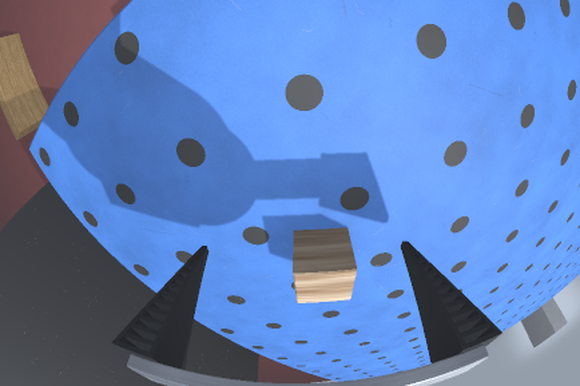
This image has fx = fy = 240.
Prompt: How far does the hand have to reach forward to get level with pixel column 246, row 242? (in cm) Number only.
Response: 1.4

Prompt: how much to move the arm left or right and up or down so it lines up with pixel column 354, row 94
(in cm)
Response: right by 2.0, then up by 7.4

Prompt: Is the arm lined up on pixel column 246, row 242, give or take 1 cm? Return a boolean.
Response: False

